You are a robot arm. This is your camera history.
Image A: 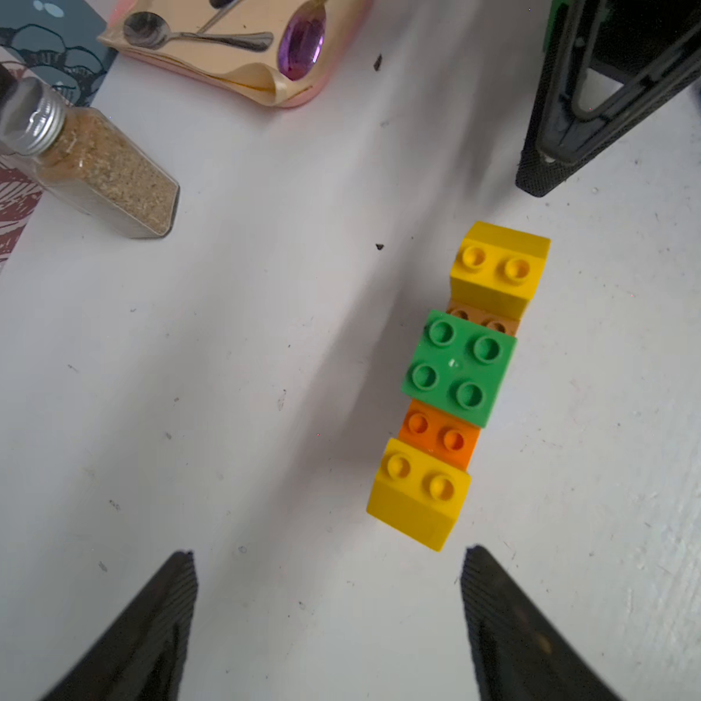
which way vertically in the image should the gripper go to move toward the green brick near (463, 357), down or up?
up
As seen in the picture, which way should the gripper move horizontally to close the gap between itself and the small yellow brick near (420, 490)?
right
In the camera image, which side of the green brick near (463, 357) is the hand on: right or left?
left
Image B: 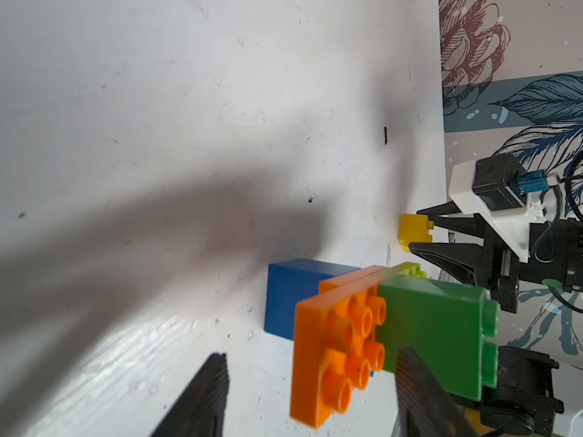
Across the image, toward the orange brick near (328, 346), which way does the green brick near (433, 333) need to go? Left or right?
left
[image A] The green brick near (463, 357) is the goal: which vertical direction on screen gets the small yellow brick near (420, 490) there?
up
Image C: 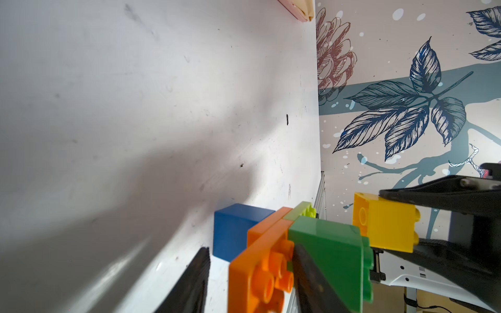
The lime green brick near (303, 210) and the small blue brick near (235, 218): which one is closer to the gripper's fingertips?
the small blue brick
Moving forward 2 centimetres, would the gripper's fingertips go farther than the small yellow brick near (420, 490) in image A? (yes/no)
no
